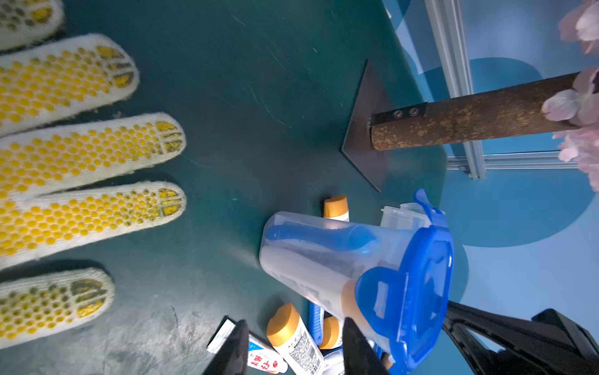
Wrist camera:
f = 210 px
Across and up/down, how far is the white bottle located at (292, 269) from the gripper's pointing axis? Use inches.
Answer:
0.1 inches to the left, 1.5 inches down
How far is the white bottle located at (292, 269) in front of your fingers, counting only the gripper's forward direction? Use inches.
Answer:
2.8 inches
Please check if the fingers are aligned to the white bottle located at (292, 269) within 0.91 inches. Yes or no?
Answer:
no
